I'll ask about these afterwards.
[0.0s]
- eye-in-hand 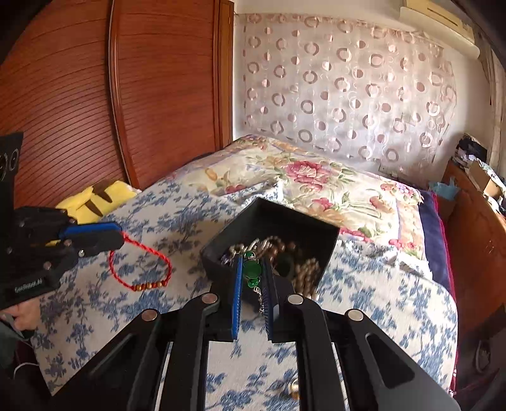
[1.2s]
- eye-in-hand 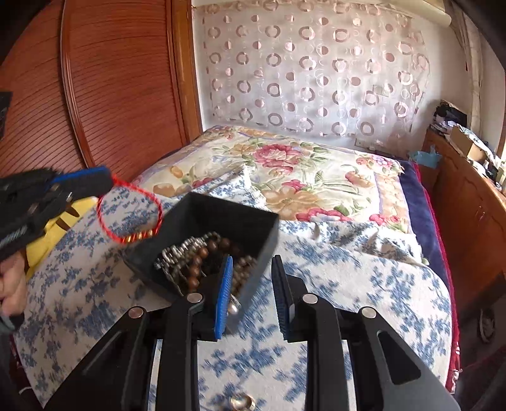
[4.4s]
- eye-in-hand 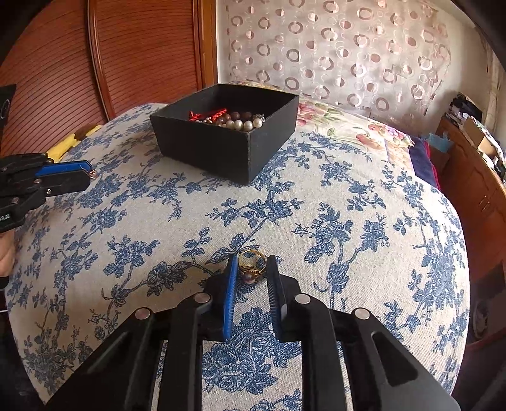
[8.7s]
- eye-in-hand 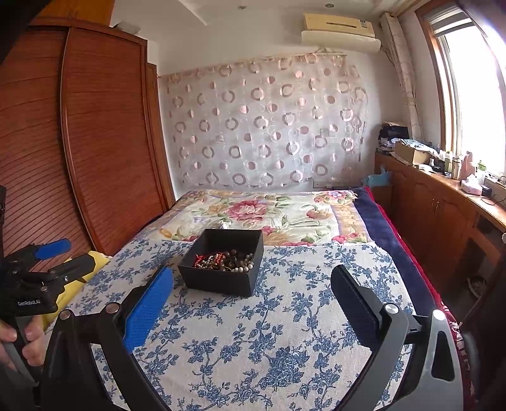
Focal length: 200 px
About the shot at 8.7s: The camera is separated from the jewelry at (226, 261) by thirty-five centimetres.
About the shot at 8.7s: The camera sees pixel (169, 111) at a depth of one hundred ninety-nine centimetres.
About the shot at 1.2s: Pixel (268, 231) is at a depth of twenty-two centimetres.
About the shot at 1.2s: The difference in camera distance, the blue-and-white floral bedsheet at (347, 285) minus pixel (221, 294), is eleven centimetres.
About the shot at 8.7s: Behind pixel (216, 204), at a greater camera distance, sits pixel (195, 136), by sixty-nine centimetres.
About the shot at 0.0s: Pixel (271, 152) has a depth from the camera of one hundred twenty-six centimetres.
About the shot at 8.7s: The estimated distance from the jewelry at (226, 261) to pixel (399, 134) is two hundred eleven centimetres.
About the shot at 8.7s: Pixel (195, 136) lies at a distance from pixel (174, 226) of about one hundred forty-two centimetres.
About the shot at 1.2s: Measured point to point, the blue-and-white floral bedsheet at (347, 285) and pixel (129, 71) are one hundred nineteen centimetres apart.
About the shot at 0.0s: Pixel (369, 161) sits one hundred sixty-eight centimetres from the camera.
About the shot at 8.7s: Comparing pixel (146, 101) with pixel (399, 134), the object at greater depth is pixel (399, 134).
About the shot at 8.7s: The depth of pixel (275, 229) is one hundred three centimetres.
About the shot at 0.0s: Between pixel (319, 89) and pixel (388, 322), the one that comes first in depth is pixel (388, 322).
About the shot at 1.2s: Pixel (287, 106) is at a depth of one hundred seventy centimetres.
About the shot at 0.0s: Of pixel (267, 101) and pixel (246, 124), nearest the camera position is pixel (267, 101).
